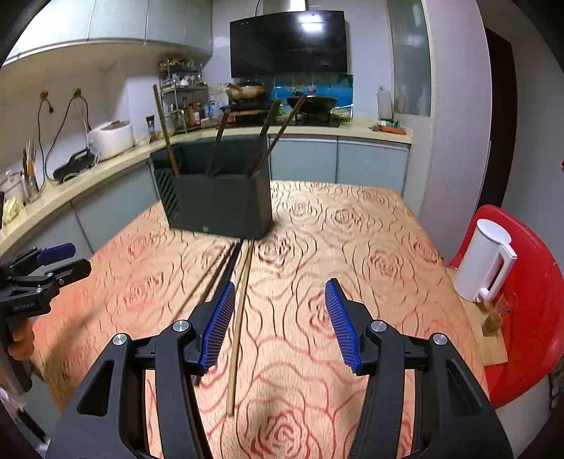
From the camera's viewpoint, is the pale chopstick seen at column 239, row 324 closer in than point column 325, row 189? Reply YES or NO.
YES
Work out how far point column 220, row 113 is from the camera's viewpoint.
150.8 centimeters
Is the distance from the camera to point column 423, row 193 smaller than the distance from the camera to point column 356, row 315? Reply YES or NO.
NO
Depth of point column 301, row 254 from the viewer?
32.7 centimeters
